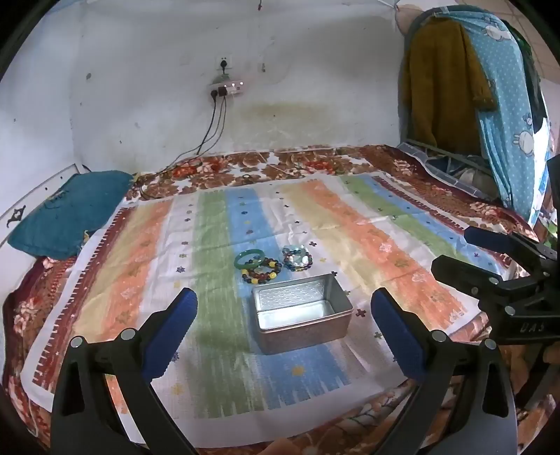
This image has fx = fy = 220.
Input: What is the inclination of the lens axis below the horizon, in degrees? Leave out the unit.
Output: 31
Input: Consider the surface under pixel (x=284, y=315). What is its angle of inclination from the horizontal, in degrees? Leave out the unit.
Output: 1
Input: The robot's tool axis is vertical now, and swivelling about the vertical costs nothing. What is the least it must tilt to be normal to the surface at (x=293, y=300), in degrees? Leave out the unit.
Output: 84
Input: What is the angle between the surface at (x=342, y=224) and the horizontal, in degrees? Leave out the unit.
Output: 0
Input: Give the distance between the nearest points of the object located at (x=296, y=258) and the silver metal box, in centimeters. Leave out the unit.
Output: 9.3
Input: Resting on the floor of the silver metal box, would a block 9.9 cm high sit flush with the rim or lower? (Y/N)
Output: N
